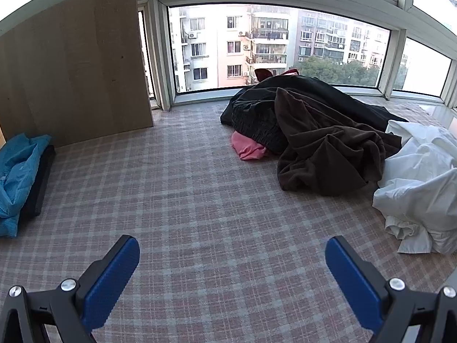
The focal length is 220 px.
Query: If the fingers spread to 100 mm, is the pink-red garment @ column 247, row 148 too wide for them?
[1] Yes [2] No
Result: 2
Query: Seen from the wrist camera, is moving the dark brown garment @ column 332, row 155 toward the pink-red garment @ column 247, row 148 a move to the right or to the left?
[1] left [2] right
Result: 1
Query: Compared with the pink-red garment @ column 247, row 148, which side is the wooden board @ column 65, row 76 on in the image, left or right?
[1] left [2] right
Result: 1
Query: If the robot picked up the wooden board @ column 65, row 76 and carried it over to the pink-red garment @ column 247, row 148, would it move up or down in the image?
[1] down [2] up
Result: 1
